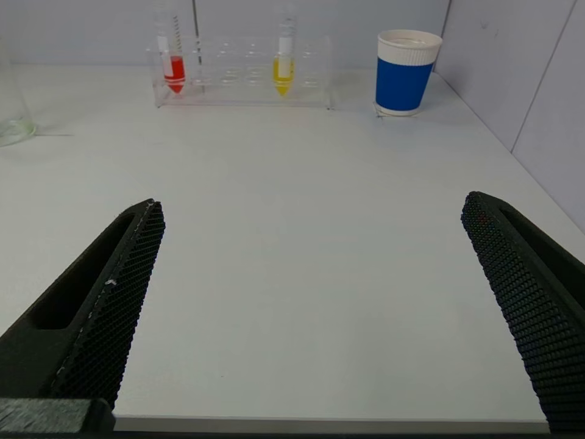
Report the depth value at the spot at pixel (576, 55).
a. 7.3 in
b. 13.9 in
b
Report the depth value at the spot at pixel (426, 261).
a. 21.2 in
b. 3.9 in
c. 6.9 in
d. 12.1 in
d
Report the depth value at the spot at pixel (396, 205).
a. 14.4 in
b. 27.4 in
a
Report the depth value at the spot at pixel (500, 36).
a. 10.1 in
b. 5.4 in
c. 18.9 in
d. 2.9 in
c
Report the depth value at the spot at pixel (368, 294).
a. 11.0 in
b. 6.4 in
a
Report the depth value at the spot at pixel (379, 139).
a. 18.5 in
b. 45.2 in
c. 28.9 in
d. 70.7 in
a
